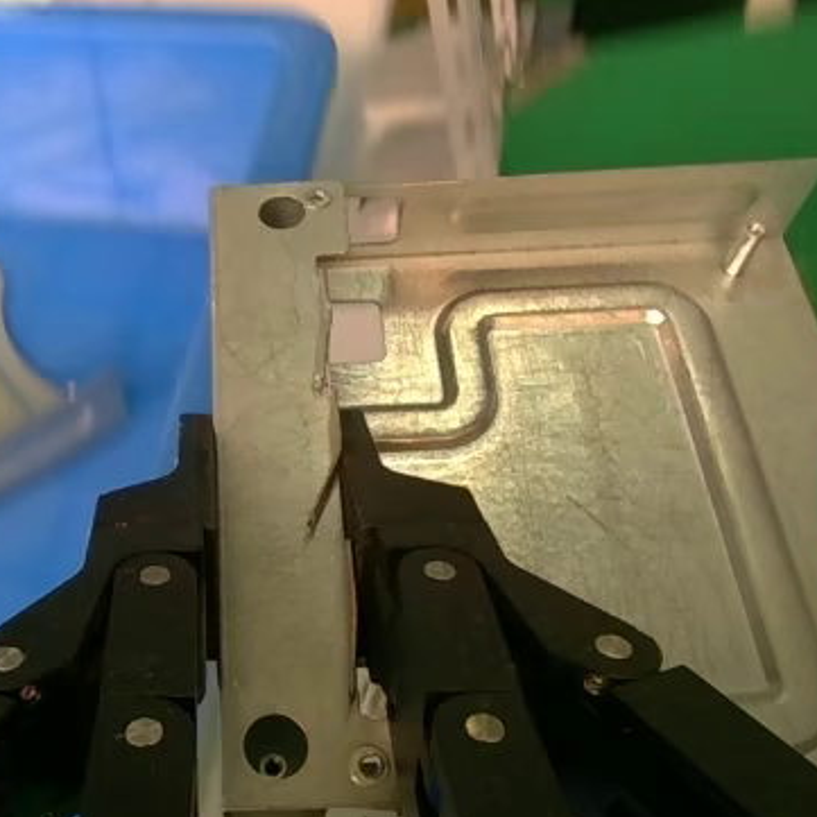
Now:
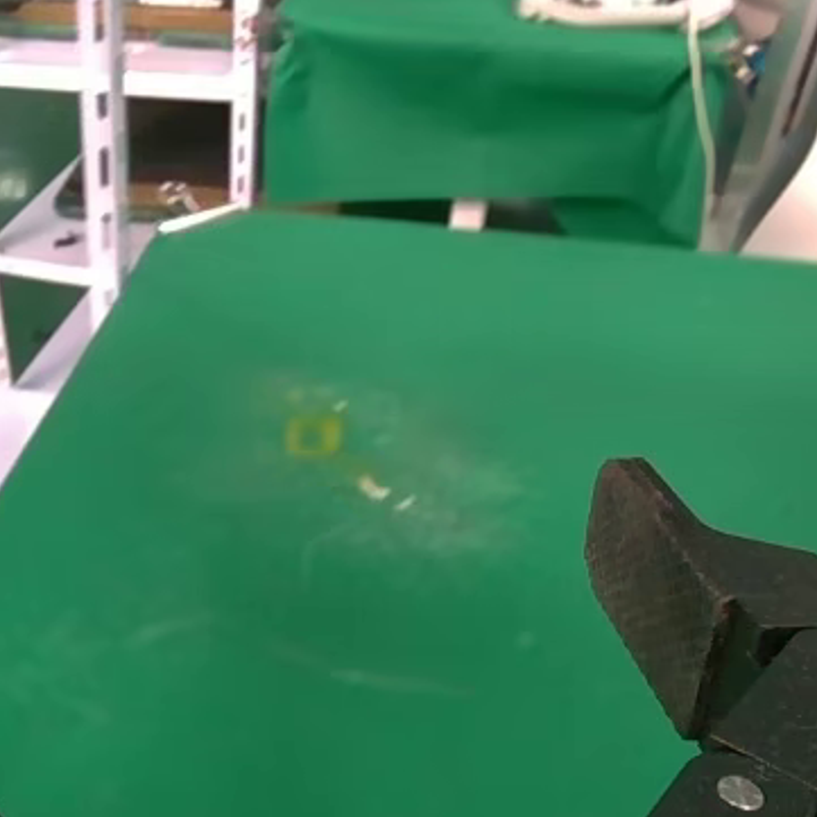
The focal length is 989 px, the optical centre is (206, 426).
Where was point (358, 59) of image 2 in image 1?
out of view
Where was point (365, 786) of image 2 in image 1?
out of view
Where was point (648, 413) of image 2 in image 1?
out of view
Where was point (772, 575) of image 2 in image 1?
on the gripper
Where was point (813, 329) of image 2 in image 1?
out of view
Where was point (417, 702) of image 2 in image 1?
out of view
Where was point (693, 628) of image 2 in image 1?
on the gripper
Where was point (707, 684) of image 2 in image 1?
on the gripper
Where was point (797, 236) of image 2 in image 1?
out of view
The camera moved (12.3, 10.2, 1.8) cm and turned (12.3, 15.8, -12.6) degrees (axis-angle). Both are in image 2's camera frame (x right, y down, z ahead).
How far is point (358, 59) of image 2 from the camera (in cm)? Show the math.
Same point in image 1: out of view, so can't triangulate
Estimated depth ~ 122.5 cm
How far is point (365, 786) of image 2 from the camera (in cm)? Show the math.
Same point in image 1: out of view, so can't triangulate
Estimated depth ~ 38.9 cm
